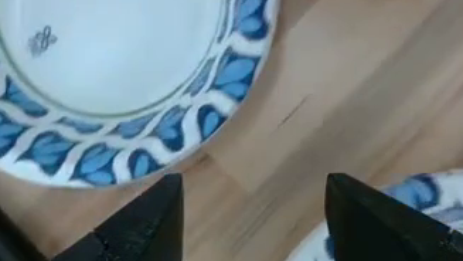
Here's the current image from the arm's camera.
Does the TCP fall short of the patterned dish at (72,132) after 66 mm along its heading? Yes or no?

Yes

So is the patterned dish at (72,132) left of the fingers, or right of them?

Left

